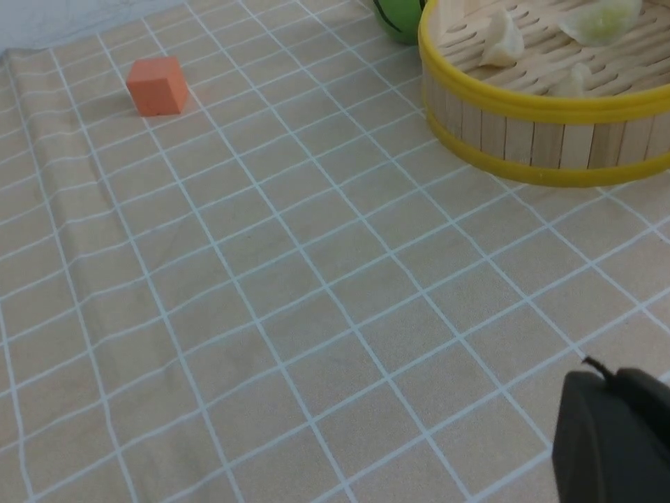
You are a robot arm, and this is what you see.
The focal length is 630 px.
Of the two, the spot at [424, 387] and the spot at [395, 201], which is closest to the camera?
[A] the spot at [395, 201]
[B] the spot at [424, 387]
[B]
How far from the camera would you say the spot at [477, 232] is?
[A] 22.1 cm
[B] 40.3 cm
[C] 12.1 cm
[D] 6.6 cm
[B]
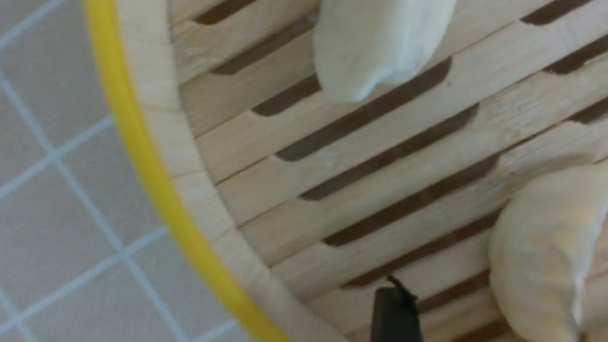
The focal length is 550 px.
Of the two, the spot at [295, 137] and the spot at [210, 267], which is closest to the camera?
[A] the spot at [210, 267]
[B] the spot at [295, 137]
[A]
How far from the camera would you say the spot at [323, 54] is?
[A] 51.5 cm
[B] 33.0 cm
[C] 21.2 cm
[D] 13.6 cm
[D]
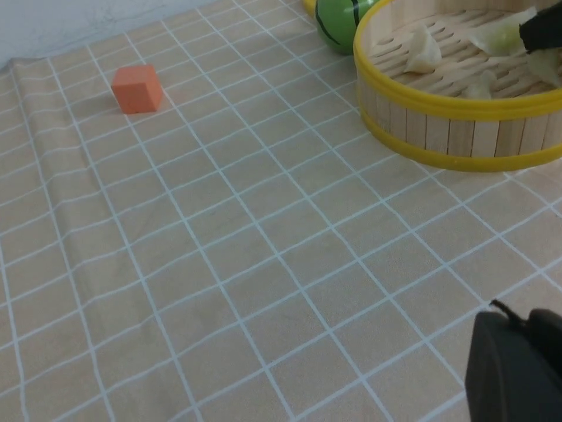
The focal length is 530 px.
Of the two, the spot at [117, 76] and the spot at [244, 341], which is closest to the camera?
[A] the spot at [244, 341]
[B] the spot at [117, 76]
[A]
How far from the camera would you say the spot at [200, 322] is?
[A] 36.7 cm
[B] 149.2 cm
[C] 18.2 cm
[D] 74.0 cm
[A]
